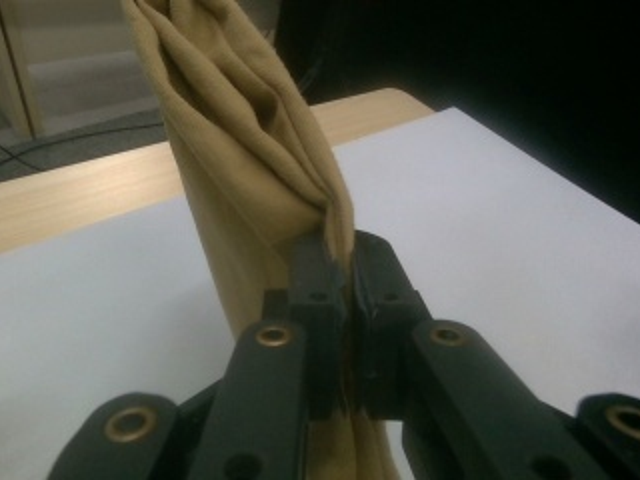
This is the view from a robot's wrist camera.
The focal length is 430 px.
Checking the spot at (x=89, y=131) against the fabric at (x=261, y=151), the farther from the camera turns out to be the spot at (x=89, y=131).
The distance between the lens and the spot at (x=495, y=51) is 95 centimeters.
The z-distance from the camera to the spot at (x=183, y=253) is 32 centimeters.
